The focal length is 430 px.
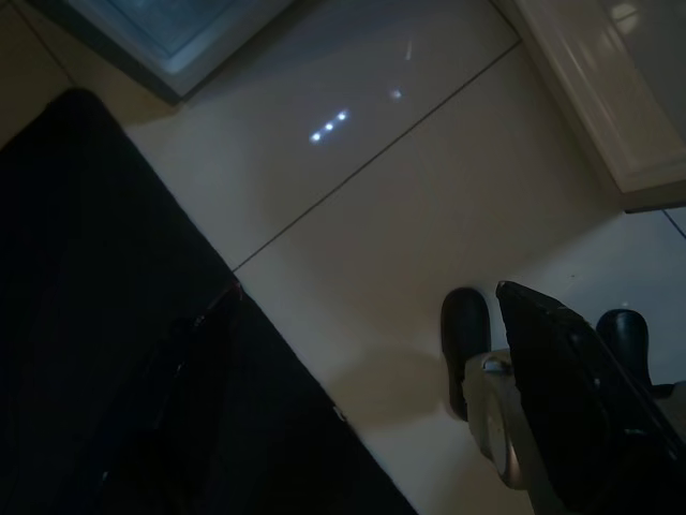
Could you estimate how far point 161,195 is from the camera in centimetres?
66.7

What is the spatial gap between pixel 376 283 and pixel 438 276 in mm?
92

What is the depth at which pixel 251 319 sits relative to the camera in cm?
65.2

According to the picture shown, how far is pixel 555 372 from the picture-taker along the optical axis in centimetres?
8.0

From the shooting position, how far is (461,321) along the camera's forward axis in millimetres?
594

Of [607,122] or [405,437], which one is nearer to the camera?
[607,122]

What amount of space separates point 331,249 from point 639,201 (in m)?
0.39

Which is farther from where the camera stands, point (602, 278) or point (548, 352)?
point (602, 278)

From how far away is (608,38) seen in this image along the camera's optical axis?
45.3cm

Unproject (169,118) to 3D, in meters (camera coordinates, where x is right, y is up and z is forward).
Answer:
(-0.266, 0.214, 0.660)

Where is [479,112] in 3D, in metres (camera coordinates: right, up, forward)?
(0.198, 0.212, 0.624)

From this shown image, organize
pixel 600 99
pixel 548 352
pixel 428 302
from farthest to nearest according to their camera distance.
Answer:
pixel 428 302, pixel 600 99, pixel 548 352

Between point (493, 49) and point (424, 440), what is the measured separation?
0.58 metres

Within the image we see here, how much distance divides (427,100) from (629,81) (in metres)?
0.26

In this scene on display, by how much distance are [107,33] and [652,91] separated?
0.56m

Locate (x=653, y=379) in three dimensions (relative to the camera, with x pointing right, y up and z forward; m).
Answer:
(0.436, -0.170, 0.600)

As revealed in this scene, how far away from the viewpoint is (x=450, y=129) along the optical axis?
2.070 ft

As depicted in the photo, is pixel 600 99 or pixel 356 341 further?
pixel 356 341

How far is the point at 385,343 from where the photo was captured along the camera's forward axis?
0.65 meters

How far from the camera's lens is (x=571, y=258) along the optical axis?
616 mm

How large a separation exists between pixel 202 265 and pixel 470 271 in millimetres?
404

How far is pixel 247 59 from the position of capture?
635 mm

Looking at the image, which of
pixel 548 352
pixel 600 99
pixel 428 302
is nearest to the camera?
pixel 548 352
